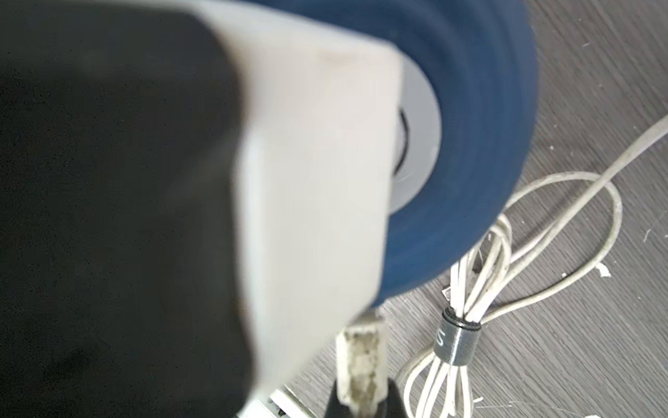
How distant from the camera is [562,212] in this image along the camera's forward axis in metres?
0.187

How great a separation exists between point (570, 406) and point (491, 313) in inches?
3.32

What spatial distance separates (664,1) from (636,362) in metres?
0.195

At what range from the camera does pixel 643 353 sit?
0.201 m

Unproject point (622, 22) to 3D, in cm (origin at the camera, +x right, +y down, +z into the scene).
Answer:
(14.4, -8.7, 15.7)

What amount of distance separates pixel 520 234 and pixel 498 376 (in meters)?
0.092

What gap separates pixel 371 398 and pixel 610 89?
18.9 centimetres

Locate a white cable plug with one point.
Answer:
(360, 356)

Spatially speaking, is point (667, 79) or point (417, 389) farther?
point (417, 389)

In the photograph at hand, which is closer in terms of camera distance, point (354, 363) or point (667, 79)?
point (354, 363)

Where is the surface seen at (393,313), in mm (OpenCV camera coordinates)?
(39, 61, 222)

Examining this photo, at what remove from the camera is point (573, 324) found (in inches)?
8.04

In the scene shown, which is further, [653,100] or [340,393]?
[653,100]

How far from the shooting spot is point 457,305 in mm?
214

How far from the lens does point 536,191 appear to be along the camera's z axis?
0.187 metres

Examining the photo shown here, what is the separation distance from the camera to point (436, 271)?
0.072 meters

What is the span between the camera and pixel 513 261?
0.200 m

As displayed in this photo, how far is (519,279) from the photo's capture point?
0.665 ft
